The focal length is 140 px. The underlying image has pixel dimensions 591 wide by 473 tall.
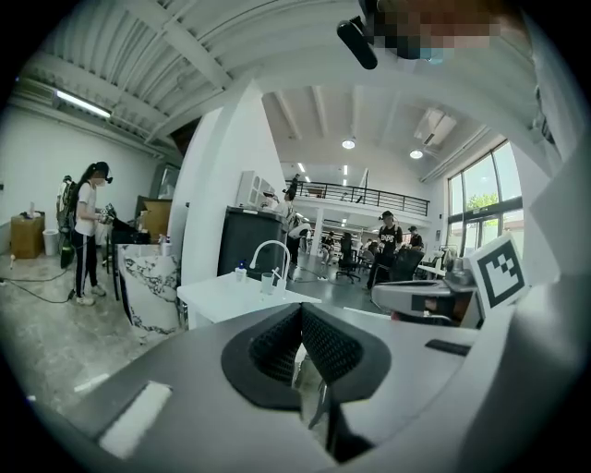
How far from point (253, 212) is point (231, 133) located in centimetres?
75.9

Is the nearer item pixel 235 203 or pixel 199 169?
pixel 199 169

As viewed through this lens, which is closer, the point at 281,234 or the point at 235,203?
the point at 281,234

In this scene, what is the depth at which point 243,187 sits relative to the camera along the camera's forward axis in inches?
98.73

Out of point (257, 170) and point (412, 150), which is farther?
point (412, 150)

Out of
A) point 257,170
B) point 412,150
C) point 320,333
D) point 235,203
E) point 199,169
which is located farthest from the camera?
point 412,150

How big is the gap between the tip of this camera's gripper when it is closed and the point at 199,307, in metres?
0.705

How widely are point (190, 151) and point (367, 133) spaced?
6466 mm

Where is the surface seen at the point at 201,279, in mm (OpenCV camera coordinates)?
(-828, 384, 1027)

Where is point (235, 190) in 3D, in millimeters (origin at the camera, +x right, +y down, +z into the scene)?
(-1172, -820, 2388)

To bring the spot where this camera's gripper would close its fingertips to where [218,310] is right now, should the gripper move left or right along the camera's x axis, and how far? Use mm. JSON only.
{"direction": "left", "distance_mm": 390}

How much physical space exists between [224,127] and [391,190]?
22.231 feet

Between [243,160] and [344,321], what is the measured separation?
294.3 cm

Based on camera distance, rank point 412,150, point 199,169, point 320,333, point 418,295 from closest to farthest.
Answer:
point 320,333
point 418,295
point 199,169
point 412,150

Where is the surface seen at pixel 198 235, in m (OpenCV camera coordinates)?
(-0.790, 0.002, 0.961)

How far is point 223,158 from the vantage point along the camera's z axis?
101.2 centimetres

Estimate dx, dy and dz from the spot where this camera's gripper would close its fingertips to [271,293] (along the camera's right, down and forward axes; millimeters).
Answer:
(-188, 334, 762)

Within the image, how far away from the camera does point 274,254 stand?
1.256 metres

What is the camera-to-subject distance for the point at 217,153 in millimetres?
952

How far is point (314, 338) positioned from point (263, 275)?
2.836 ft

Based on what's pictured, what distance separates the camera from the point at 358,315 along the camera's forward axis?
0.076 m

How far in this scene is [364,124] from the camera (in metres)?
4.465

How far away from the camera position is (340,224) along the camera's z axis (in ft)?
21.152

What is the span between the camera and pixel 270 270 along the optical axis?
1233 millimetres

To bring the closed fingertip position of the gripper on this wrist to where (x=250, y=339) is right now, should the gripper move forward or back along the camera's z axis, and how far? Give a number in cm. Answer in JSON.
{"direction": "back", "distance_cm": 5.3}

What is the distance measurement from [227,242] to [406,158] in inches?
302.28

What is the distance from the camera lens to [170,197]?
197.3cm
